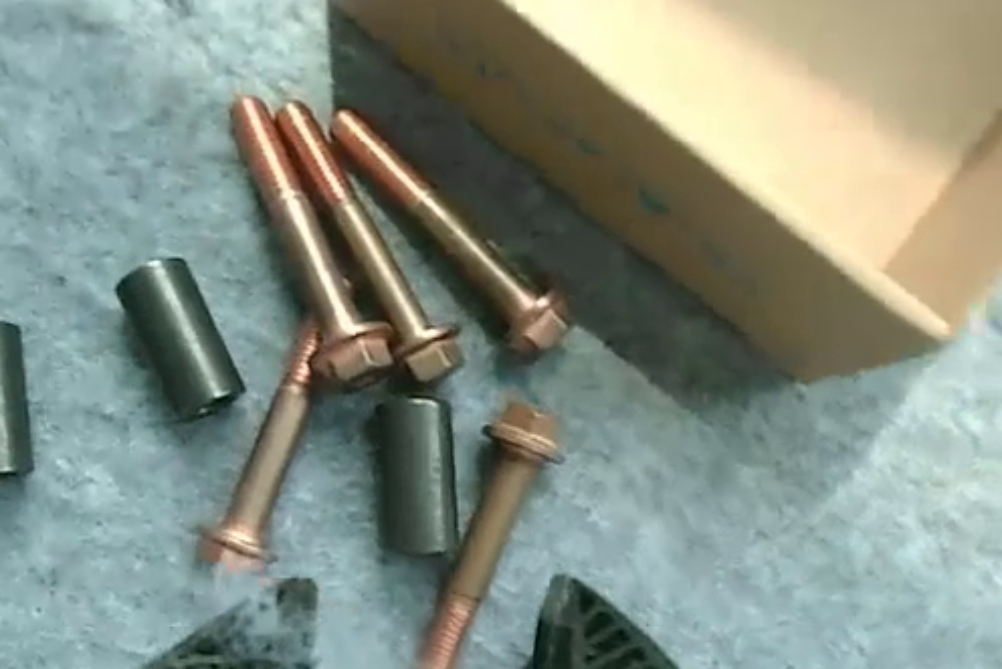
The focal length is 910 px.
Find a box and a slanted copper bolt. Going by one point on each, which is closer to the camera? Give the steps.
Box: pixel (774, 120), depth ≈ 22.9 cm
Slanted copper bolt: pixel (538, 316), depth ≈ 20.7 cm
Comparison: 20.7 < 22.9
Closer: slanted copper bolt
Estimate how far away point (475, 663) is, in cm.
21.8
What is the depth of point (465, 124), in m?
0.227
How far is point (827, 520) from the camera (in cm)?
22.5
